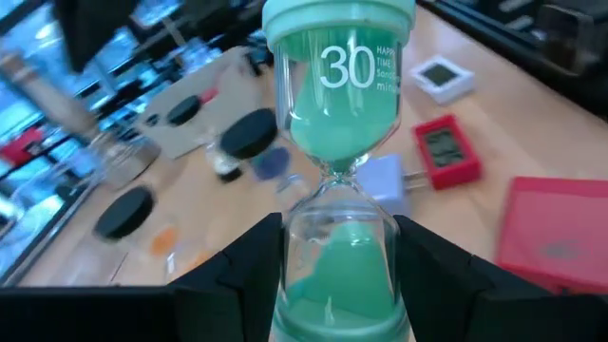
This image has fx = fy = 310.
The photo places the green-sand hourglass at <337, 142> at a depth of 9 centimeters.
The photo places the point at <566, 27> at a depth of 21 centimeters.
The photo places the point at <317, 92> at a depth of 9 centimeters.
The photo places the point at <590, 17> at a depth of 20 centimeters.
